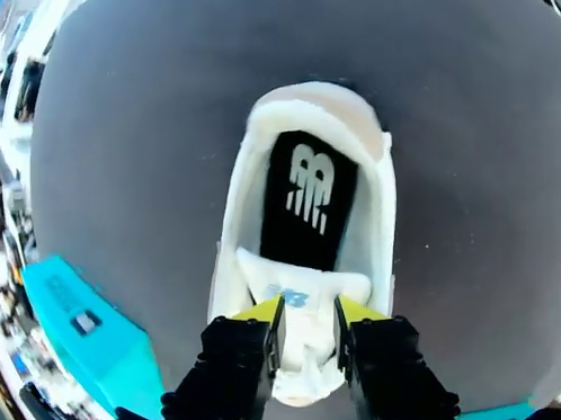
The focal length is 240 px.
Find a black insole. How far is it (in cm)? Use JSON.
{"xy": [310, 177], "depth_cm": 15.6}
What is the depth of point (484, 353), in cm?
20.0
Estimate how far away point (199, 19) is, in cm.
18.2
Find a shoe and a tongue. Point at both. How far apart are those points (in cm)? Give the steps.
Shoe: pixel (308, 225), depth ~ 16.3 cm
Tongue: pixel (308, 289), depth ~ 11.0 cm
Gap across the image ~ 2.7 cm
Depth gap = 16.3 - 11.0 = 5.3 cm
Distance = sqrt(gap across the image**2 + depth gap**2) = sqrt(2.7**2 + 5.3**2) = 5.9 cm
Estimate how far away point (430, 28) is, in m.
0.153
